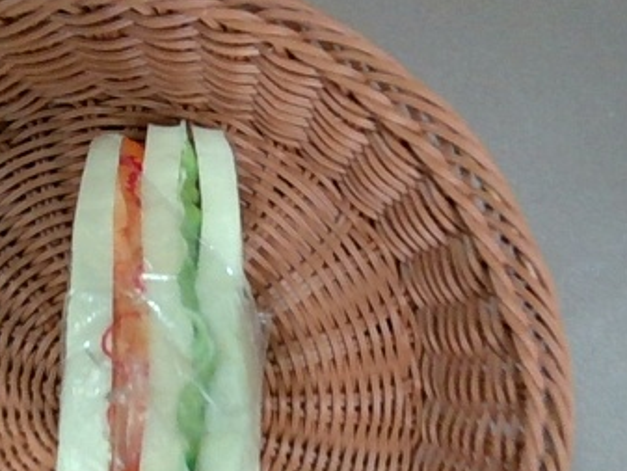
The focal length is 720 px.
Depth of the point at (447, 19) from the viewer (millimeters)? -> 270 millimeters
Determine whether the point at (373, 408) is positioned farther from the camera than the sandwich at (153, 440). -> Yes
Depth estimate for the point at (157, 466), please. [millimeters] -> 163 millimeters
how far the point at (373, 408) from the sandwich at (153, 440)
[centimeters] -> 11.9 centimeters
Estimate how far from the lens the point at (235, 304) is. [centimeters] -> 20.3 centimeters
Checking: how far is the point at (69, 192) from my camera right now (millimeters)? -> 255 millimeters
